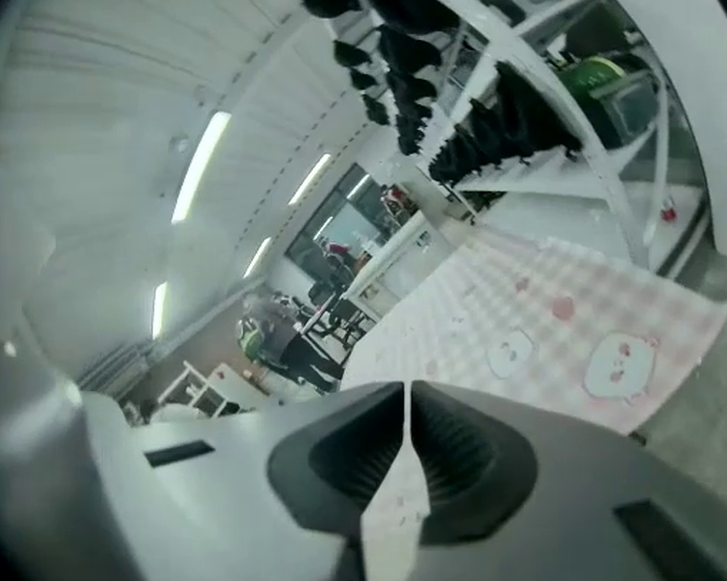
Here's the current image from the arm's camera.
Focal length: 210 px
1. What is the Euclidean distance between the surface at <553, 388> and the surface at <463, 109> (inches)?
Between the surface at <553, 388> and the surface at <463, 109>, the distance is 34.4in.
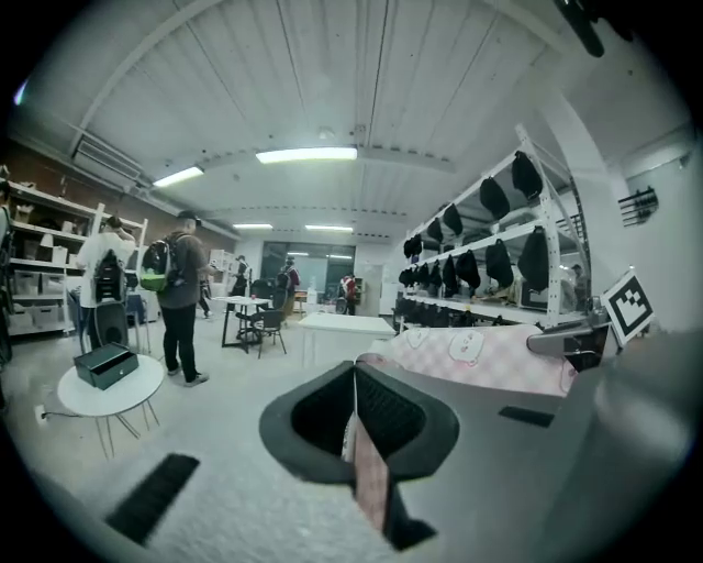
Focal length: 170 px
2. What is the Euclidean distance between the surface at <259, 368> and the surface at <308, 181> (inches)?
Between the surface at <259, 368> and the surface at <308, 181>, the distance is 120.3in.
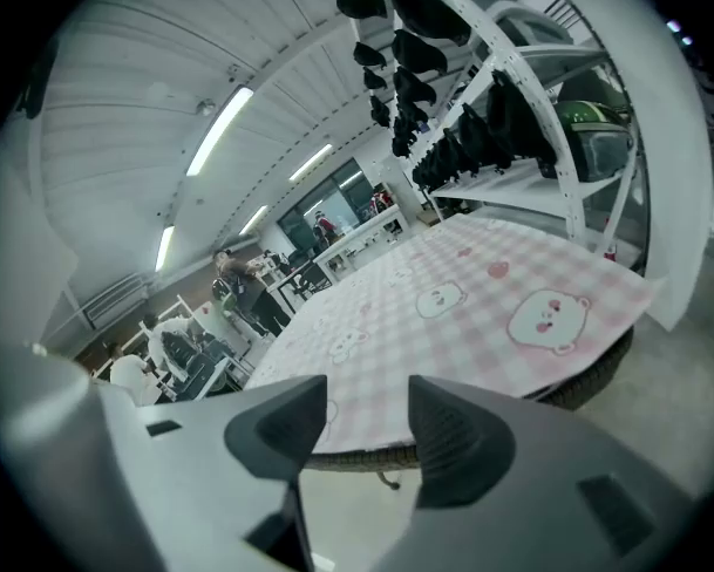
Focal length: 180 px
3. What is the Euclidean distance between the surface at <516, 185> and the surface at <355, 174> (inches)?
Between the surface at <516, 185> and the surface at <355, 174>, the distance is 182.0in.
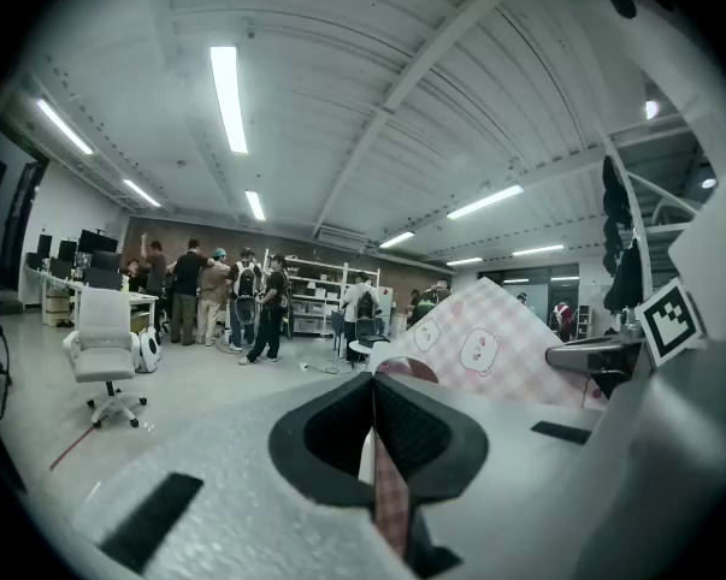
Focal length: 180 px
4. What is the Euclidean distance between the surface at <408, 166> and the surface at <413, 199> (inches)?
Between the surface at <408, 166> and the surface at <413, 199>, the distance is 33.0in.
